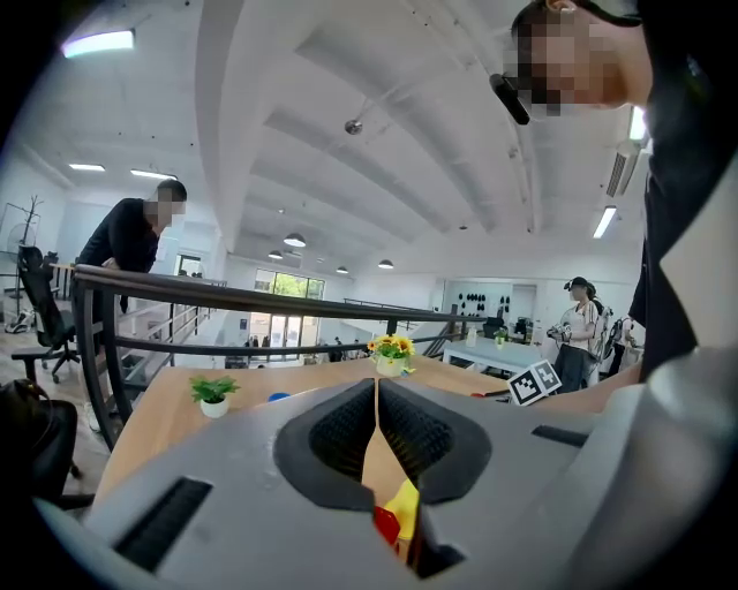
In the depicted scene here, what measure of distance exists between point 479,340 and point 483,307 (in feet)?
14.554

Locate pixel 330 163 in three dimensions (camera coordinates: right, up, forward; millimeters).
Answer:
(-863, 2653, 2976)

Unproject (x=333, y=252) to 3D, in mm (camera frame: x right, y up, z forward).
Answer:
(-1680, 1774, 7233)

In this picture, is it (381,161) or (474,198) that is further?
(474,198)

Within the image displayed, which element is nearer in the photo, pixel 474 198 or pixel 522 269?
pixel 474 198

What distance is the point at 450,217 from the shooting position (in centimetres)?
456.7

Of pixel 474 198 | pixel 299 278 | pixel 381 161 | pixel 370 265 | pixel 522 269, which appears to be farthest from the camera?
pixel 370 265

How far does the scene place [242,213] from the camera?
4.457 m

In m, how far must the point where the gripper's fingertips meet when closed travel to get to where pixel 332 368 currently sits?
0.645

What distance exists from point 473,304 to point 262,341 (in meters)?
8.107

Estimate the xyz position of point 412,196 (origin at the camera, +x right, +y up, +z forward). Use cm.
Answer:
(98.5, 248.0, 401.7)

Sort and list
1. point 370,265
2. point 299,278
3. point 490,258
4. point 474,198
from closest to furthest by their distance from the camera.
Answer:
point 474,198 < point 490,258 < point 299,278 < point 370,265

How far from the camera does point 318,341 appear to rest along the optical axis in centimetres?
679.3

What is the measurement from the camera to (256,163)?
9.056ft

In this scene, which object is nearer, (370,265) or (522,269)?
(522,269)

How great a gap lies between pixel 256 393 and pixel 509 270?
5544mm

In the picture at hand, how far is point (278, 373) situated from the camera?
531mm

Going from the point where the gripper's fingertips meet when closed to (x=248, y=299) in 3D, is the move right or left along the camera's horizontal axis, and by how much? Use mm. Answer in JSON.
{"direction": "left", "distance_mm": 479}

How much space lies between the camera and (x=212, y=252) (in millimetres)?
3366

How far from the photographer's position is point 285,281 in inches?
241.63

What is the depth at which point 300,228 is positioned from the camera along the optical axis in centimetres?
564.5

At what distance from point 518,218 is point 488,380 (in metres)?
4.803

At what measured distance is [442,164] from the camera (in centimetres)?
247.6

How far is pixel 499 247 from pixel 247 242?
8407 millimetres

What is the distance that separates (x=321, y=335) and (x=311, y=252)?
3360 millimetres

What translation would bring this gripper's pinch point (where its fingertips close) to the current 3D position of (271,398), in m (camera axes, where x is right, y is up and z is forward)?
(-0.211, -0.154, 0.179)

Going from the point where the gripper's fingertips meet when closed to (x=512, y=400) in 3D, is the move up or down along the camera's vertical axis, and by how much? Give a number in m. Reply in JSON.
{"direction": "down", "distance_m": 0.163}
